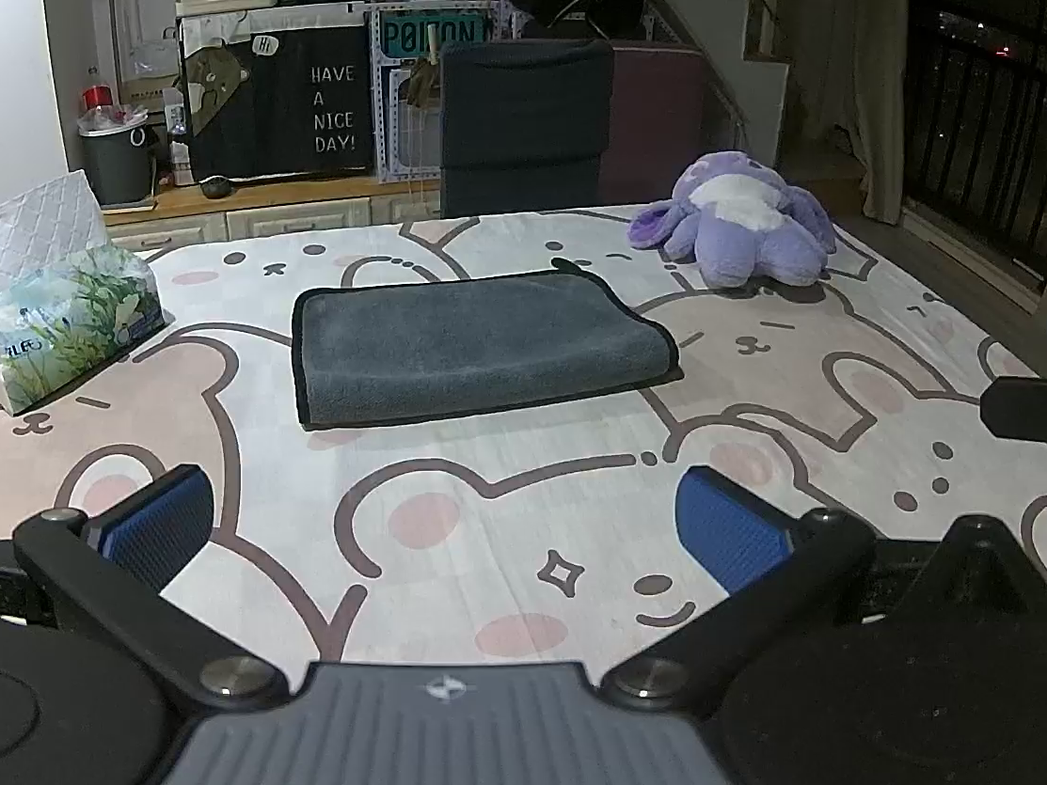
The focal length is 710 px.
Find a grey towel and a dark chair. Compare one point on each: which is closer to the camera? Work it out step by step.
Grey towel: pixel (479, 351), depth ≈ 58.2 cm
Dark chair: pixel (527, 124), depth ≈ 145.0 cm
Compare the depths: 58.2 < 145.0
Closer to the camera: grey towel
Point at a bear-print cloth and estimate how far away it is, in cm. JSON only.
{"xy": [540, 525], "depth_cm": 43.3}
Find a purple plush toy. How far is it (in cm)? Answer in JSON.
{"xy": [738, 224], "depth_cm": 68.7}
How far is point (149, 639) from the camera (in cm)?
6.6
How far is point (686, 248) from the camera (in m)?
0.73
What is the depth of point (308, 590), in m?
0.39
